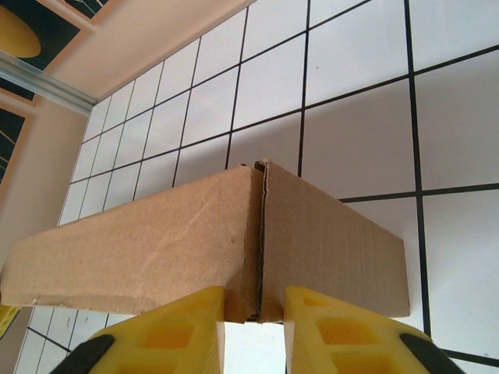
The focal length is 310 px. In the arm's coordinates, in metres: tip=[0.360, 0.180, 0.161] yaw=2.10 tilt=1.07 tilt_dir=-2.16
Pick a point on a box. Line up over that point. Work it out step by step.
Box: at (255, 231)
Spot straight below the gripper: (256, 303)
Gap right in the picture ≈ 0.003 m
Gap up in the picture ≈ 0.021 m
Picture right, in the arm's axes = (cos(yaw), sin(yaw)) = (cos(2.10), sin(2.10)) = (-0.505, 0.863)
Picture up, in the arm's axes = (-sin(yaw), cos(yaw)) = (-0.863, -0.505)
Move = gap right · picture right + gap up · picture up = 0.003 · (-0.505, 0.863) + 0.021 · (-0.863, -0.505) = (-0.020, -0.008) m
New position = tip + move = (0.360, 0.180) + (-0.020, -0.008) = (0.340, 0.172) m
Distance to move = √((-0.020)² + (-0.008)²) = 0.022 m
Lined up before moving (within 0.02 m)? 0.022 ≥ 0.02, so no
